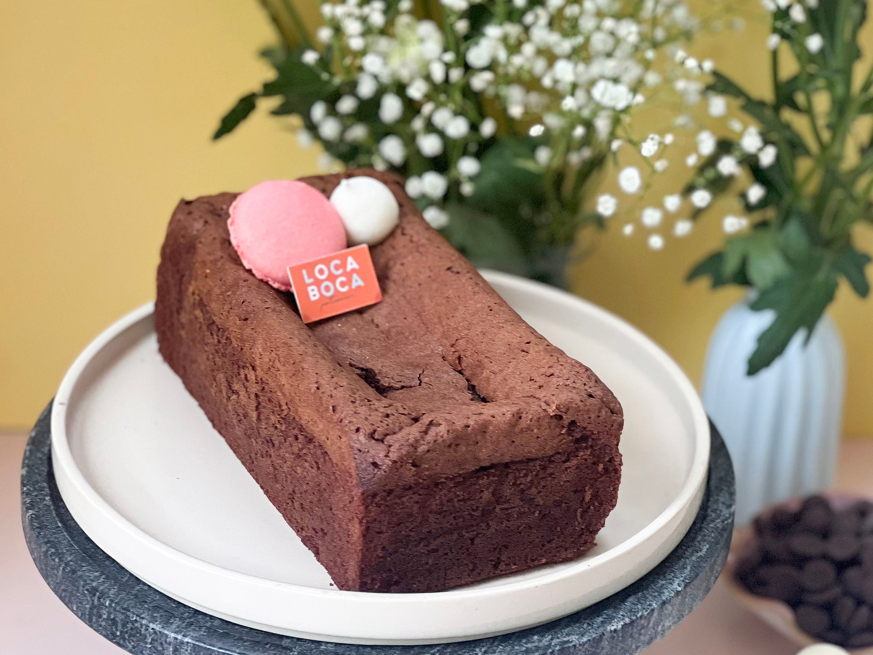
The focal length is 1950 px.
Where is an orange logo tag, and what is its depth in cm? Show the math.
Location: (335, 284)
Edge pixels: (295, 296), (374, 272)
Size in pixels = √((374 − 295)² + (296 − 272)²) = 83 px
Physical size ≈ 3.6 cm
Depth = focal length × physical size / size in pixels = 1950 × 3.6 / 83 = 84.6 cm
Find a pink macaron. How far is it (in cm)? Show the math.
Location: (283, 228)
Edge pixels: (230, 236), (340, 220)
Size in pixels = √((340 − 230)² + (236 − 220)²) = 111 px
Physical size ≈ 4.9 cm
Depth = focal length × physical size / size in pixels = 1950 × 4.9 / 111 = 86.1 cm
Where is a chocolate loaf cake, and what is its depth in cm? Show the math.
Location: (393, 409)
Edge pixels: (160, 276), (600, 526)
Size in pixels = √((600 − 160)² + (526 − 276)²) = 506 px
Physical size ≈ 20.2 cm
Depth = focal length × physical size / size in pixels = 1950 × 20.2 / 506 = 77.8 cm
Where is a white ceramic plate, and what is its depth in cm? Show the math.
Location: (265, 563)
Edge pixels: (62, 496), (701, 485)
Size in pixels = √((701 − 62)² + (496 − 485)²) = 639 px
Physical size ≈ 26.6 cm
Depth = focal length × physical size / size in pixels = 1950 × 26.6 / 639 = 81.2 cm
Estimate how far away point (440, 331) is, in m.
0.83
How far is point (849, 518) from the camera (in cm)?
102.0
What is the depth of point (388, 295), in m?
0.86
